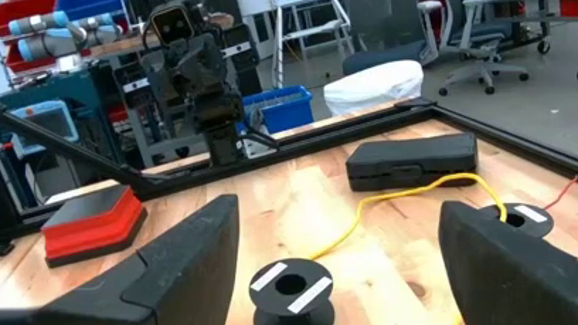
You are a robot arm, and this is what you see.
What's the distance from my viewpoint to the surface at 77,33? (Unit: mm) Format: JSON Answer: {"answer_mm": 2475}
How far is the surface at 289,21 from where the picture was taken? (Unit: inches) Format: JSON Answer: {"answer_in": 193}
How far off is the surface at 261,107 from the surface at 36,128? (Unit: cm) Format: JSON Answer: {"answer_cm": 150}
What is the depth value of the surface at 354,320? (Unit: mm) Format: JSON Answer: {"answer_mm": 375}
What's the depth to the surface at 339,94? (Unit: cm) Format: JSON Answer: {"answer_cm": 187}
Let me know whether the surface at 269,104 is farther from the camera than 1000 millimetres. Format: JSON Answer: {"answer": true}
